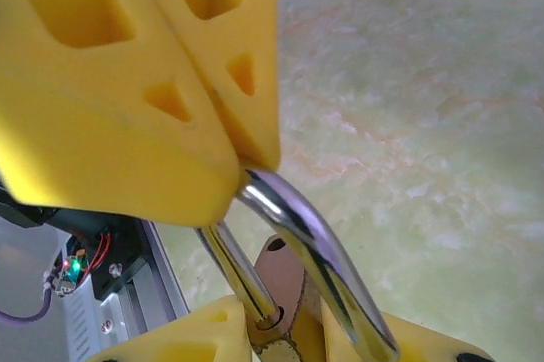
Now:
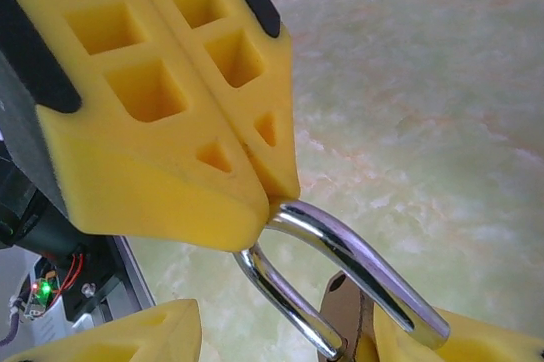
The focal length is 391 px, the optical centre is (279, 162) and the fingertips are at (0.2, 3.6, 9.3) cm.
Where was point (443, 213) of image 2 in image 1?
[488, 206]
